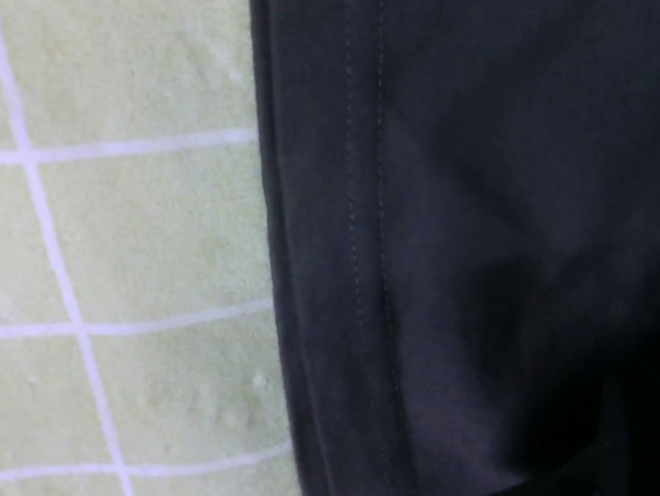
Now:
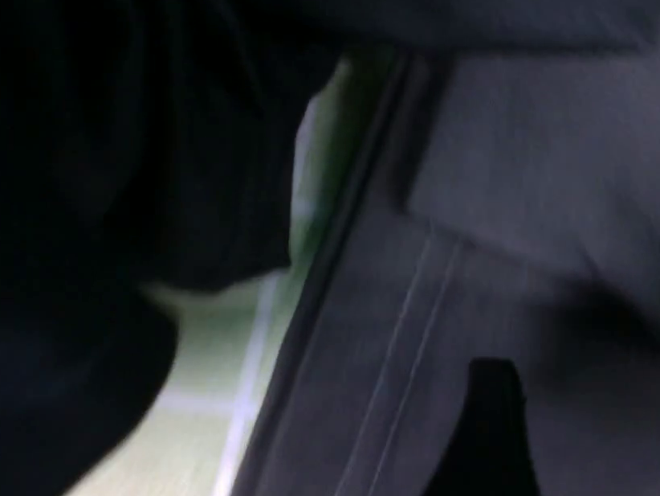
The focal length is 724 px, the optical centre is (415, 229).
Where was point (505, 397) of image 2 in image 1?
on the gripper
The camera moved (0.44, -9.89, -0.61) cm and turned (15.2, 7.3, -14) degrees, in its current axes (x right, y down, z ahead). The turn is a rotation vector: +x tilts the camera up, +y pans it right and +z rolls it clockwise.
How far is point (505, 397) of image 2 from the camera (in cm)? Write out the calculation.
In image 1: it moves with the camera, so can't triangulate
Depth ≈ 10.1 cm
